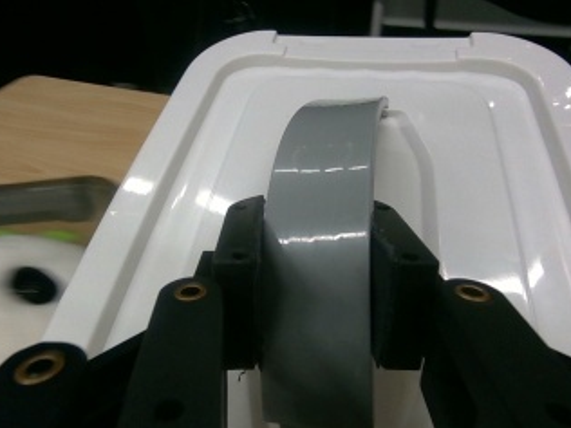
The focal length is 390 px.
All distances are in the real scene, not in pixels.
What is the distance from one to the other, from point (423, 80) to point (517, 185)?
0.248 feet

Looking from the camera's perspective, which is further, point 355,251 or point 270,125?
point 270,125

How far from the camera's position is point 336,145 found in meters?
0.126

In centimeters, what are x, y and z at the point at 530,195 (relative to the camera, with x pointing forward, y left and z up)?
(16.7, -10.1, 0.8)

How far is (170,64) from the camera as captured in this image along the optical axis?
1.527m

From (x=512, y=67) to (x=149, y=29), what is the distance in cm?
155.2

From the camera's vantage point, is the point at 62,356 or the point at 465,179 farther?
the point at 465,179

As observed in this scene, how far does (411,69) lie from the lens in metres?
0.213

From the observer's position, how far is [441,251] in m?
0.143

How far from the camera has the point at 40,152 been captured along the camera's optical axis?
475 mm

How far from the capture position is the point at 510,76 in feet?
0.680

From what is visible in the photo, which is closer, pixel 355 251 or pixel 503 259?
pixel 355 251

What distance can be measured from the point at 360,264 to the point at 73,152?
18.79 inches

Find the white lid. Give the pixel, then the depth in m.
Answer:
[510,177], 0.172 m

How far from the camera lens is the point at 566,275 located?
5.21 inches

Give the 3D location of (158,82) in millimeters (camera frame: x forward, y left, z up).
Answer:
(1576, 520, 538)

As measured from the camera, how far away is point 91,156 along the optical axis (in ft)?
1.521

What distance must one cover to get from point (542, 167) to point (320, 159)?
0.376 feet
